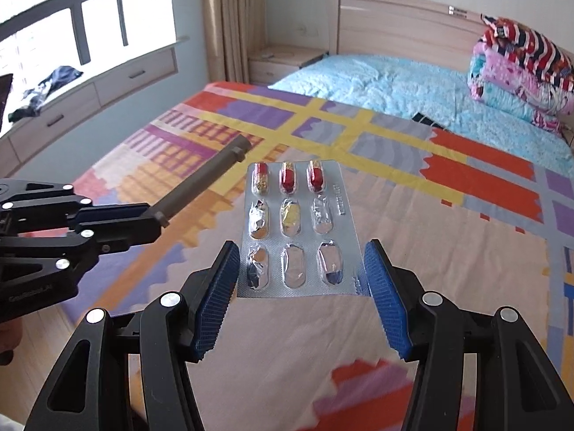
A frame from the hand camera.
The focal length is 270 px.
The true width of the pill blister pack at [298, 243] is 5.7cm.
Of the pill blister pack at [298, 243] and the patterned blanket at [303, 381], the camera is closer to the pill blister pack.
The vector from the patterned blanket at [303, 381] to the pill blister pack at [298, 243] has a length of 11.4cm.
